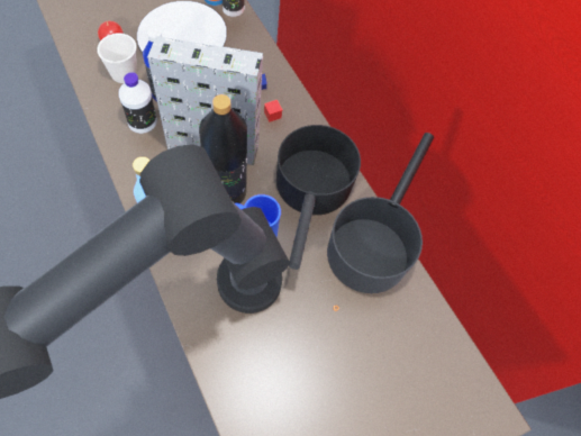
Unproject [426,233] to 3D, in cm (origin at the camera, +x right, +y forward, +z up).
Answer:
(44.1, 185.9, -4.8)

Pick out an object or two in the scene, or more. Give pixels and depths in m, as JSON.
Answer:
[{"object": "pot", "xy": [378, 236], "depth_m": 1.174}, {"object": "cup", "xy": [117, 52], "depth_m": 1.298}]

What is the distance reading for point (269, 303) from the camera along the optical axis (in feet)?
3.497

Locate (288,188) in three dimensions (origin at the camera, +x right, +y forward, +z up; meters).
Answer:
(-0.005, 1.133, 0.061)

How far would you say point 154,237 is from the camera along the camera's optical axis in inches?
26.04

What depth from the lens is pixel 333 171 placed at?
1.236 metres

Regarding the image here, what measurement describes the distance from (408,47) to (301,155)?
20.42 inches

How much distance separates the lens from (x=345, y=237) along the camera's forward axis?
3.829 ft

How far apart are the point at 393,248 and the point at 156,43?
620 millimetres

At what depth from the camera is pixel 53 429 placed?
176.6 centimetres

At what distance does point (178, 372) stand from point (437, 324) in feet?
3.527

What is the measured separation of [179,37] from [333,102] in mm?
847

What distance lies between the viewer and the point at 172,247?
672mm

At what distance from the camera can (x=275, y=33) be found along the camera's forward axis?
2.597 metres

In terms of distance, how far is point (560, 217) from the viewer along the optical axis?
1.283 m
